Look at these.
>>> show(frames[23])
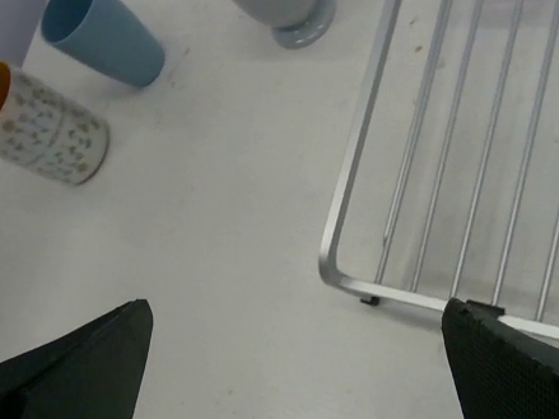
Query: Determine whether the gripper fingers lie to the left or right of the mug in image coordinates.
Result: right
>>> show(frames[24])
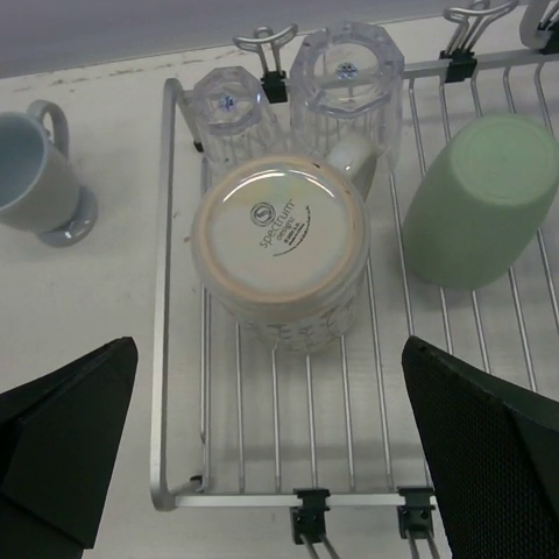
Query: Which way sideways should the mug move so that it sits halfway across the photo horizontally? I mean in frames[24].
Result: right
